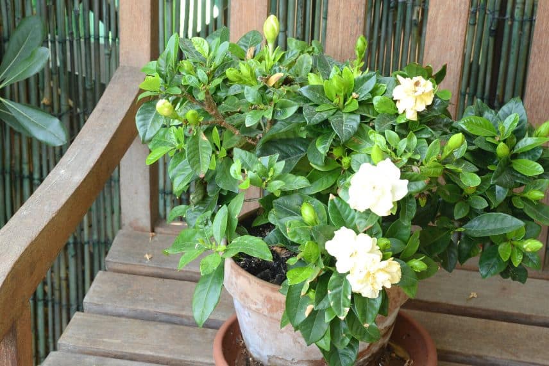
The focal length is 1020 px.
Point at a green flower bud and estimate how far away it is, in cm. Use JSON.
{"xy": [271, 29], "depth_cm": 137.9}
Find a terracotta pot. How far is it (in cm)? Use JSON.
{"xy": [269, 314], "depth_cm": 137.1}
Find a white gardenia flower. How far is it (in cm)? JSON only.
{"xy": [376, 187], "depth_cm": 115.7}
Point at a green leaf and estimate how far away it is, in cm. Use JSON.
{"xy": [208, 294], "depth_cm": 133.2}
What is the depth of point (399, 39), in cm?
179.9
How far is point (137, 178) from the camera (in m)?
1.821
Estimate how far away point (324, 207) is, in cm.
126.1
